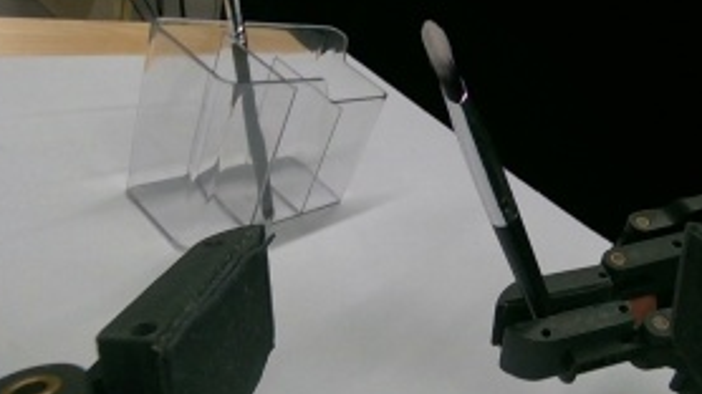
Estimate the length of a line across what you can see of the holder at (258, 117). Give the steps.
Physical size ≈ 13.0 cm
Edge pixels: (135, 130), (364, 141)
Size in the image = √((364 − 135)² + (141 − 130)²) = 229 px
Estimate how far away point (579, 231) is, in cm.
50.1
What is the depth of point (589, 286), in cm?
18.0
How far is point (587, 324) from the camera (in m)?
0.168
